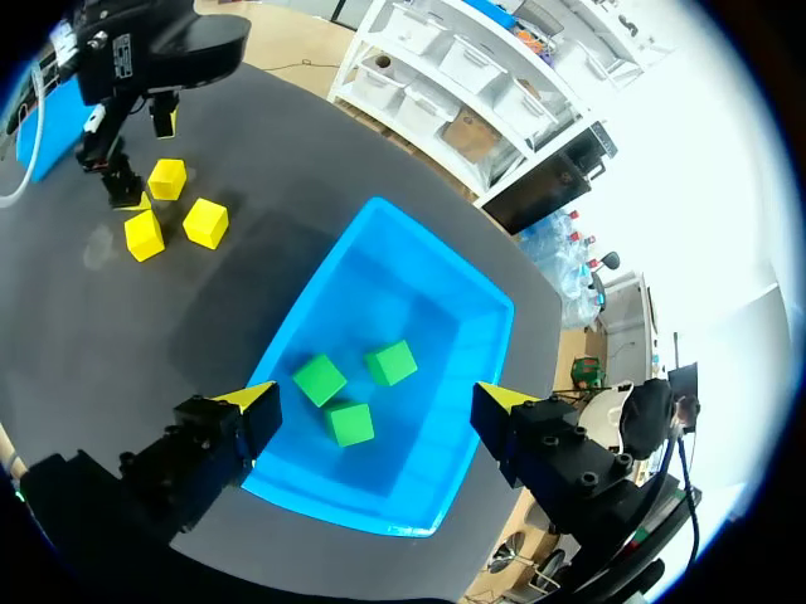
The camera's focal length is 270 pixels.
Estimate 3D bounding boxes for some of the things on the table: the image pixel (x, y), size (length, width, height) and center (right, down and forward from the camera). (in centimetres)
yellow cube: [205, 224]; [3.6, 3.1, 3.0]; [-16.8, -6.4, 17.8] cm

